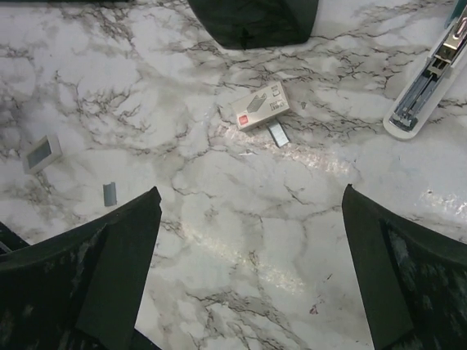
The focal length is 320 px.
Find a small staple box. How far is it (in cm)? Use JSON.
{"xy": [260, 108], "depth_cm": 30.8}
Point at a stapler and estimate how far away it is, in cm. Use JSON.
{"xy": [446, 64], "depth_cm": 24.7}
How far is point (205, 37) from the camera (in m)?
0.367
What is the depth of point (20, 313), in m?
0.064
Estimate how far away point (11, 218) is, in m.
0.428
